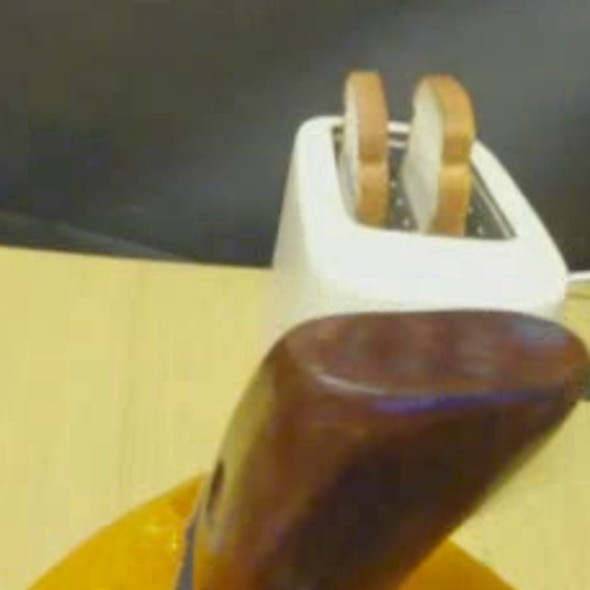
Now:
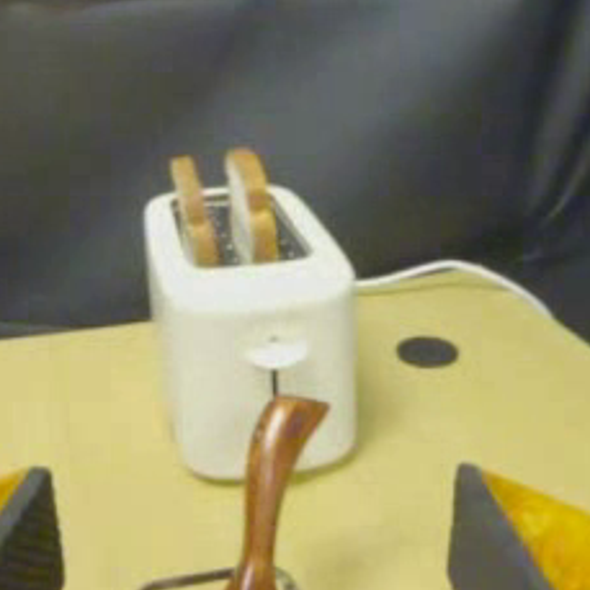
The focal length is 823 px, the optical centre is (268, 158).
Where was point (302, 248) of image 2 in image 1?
[500, 226]
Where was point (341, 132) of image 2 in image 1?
[546, 91]
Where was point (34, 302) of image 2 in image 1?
[134, 215]
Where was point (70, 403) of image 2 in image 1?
[139, 346]
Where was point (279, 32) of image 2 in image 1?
out of view
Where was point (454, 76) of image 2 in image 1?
out of view
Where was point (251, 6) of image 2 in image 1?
out of view
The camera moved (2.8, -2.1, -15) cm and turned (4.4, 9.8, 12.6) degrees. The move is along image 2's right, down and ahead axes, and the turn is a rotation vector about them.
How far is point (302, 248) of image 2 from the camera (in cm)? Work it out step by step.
Match in image 1: (500, 226)
Lens distortion: too large to triangulate
Depth ≈ 55.9 cm
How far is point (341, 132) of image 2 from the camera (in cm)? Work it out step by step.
Match in image 1: (546, 91)
Lens distortion: too large to triangulate
Depth ≈ 83.6 cm
